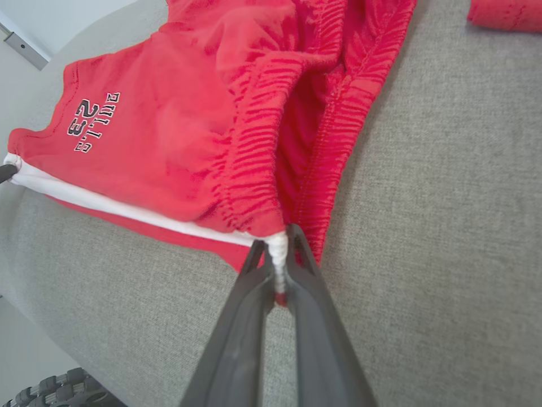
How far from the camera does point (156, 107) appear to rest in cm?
19.1

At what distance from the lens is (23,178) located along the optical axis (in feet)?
0.783

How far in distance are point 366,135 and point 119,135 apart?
0.170m

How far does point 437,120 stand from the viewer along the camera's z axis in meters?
0.109

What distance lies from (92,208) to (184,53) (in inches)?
4.87

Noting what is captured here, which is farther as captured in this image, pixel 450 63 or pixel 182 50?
pixel 182 50

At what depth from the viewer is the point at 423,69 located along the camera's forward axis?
0.397 feet

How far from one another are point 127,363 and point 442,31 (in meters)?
0.232

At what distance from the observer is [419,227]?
9.6cm

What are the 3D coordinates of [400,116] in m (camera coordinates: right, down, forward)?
(0.056, -0.038, 0.117)

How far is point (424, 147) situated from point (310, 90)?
0.059 meters

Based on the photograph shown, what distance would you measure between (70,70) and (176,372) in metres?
0.282

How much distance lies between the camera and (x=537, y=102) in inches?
3.75

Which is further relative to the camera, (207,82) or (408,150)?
(207,82)

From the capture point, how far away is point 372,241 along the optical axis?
0.332 feet

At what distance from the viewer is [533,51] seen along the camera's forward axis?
0.103 metres

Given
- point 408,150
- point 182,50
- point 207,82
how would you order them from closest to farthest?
1. point 408,150
2. point 207,82
3. point 182,50

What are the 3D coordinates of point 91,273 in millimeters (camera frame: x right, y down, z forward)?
(-114, 44, 180)

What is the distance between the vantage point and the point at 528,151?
9.1cm

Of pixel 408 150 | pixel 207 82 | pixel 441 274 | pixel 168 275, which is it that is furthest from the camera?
pixel 207 82

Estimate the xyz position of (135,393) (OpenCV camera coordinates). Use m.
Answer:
(-0.069, 0.096, 0.142)

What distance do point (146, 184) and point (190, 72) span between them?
82mm

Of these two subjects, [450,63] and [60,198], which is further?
[60,198]
